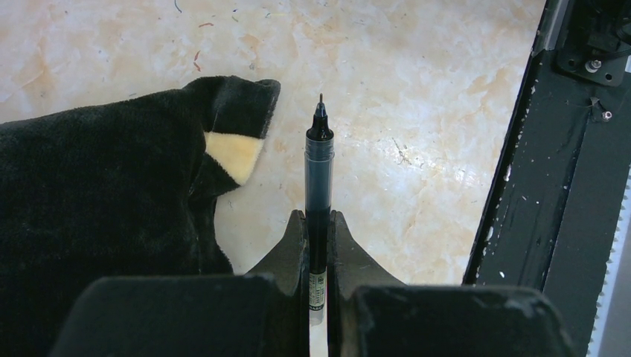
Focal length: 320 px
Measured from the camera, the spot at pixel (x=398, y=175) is 0.313 m away.
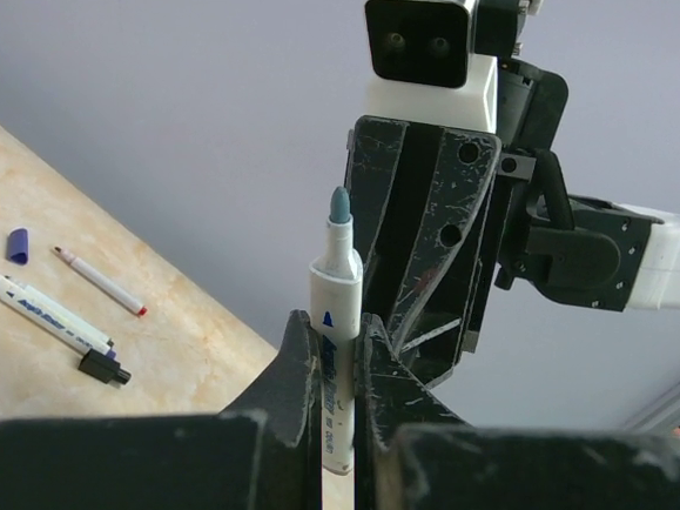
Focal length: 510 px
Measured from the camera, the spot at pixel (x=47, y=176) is 0.487 m away.
